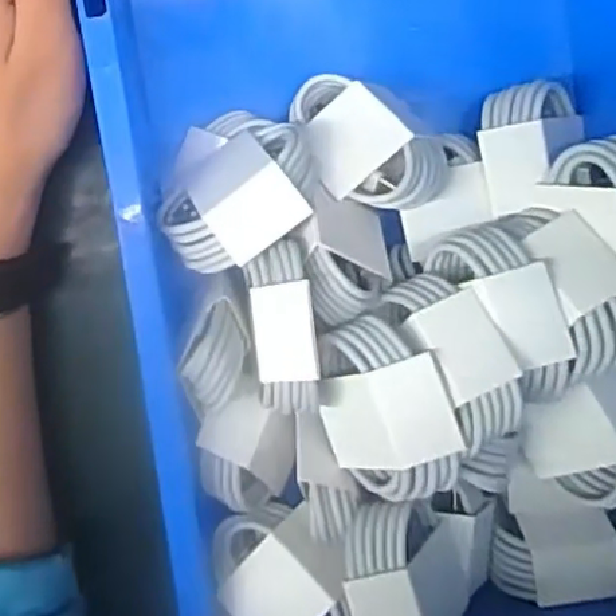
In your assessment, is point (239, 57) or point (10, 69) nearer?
point (10, 69)

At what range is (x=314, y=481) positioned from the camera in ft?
1.05

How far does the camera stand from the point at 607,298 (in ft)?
0.98

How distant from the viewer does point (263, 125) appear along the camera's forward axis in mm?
326

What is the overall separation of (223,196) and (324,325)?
62 millimetres

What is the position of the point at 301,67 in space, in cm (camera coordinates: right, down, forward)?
(-0.3, -10.5, 34.6)

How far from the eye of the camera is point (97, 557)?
1.281 ft

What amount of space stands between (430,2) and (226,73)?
0.309 feet

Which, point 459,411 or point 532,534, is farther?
point 532,534

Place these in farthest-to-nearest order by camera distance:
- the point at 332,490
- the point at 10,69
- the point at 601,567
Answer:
the point at 601,567 → the point at 332,490 → the point at 10,69

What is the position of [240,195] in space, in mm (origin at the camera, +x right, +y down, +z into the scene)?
(-25, -43, 299)

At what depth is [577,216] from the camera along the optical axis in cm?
30.9

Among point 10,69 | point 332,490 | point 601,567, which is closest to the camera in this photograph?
point 10,69

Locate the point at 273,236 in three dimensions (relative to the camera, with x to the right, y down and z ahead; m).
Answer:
(-0.013, -0.027, 0.302)

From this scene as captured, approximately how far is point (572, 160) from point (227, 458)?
0.17 metres

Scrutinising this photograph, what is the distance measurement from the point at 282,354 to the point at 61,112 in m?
0.13

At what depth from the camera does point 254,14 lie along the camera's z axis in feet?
1.11

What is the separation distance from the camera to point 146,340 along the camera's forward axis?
1.007 ft

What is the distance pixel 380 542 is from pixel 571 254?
4.94 inches

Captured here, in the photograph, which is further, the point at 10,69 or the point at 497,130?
the point at 497,130

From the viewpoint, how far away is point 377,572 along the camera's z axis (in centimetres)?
30.8

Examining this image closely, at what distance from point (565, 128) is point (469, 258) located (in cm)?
8.8

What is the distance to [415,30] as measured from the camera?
351mm
